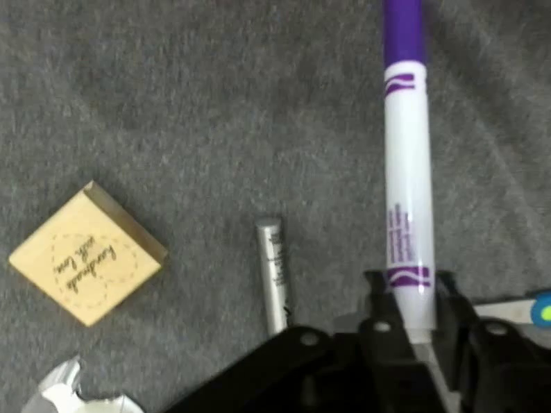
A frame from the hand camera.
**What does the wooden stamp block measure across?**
approx. 56 millimetres

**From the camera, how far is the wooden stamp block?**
approx. 245 millimetres

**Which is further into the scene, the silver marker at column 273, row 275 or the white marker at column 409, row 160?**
the silver marker

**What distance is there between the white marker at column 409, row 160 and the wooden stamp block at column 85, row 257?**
approx. 166 millimetres

